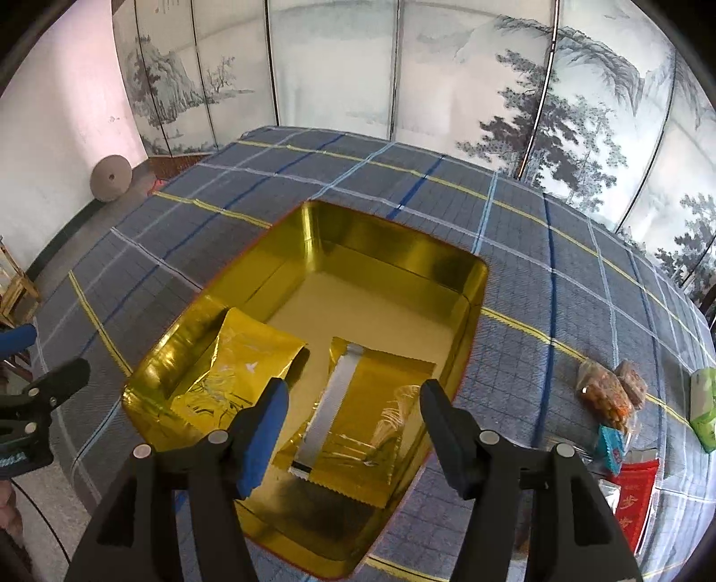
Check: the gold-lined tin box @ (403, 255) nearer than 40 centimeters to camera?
yes
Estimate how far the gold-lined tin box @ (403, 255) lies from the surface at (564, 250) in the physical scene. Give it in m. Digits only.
0.255
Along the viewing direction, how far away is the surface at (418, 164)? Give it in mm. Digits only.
406
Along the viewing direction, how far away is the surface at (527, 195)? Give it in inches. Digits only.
14.7
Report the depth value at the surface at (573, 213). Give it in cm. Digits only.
36.1
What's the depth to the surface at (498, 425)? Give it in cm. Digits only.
16.8
